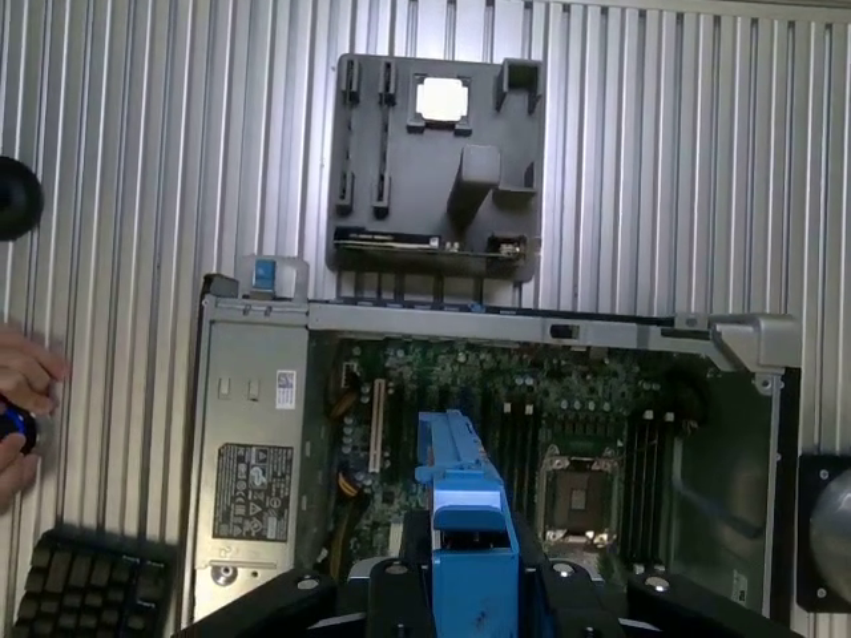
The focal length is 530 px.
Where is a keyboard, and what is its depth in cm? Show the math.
Pixel: (87, 585)
Opposite edges: (27, 578), (170, 599)
Size in pixels = √((170 − 27)² + (599 − 578)²) = 145 px
Physical size ≈ 12.5 cm
Depth = focal length × physical size / size in pixels = 530 × 12.5 / 145 = 45.7 cm
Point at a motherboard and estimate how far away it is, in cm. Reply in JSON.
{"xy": [532, 414], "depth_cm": 50.1}
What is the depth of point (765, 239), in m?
0.54
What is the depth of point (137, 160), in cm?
51.4
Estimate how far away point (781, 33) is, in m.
0.55
